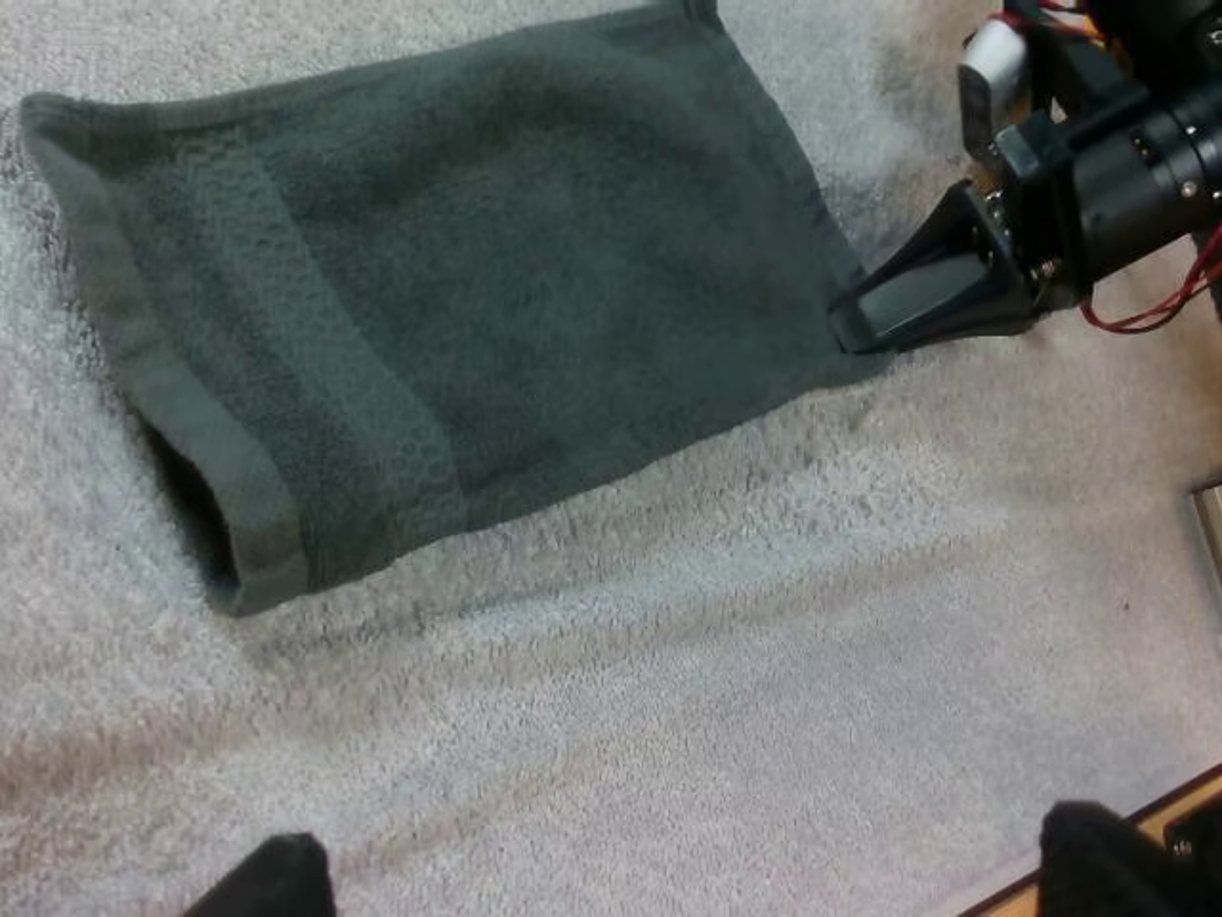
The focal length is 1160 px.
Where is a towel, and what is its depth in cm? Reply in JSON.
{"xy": [459, 289], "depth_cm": 35.7}
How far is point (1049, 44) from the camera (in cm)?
43.1
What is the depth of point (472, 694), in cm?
34.3
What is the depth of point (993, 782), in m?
0.45
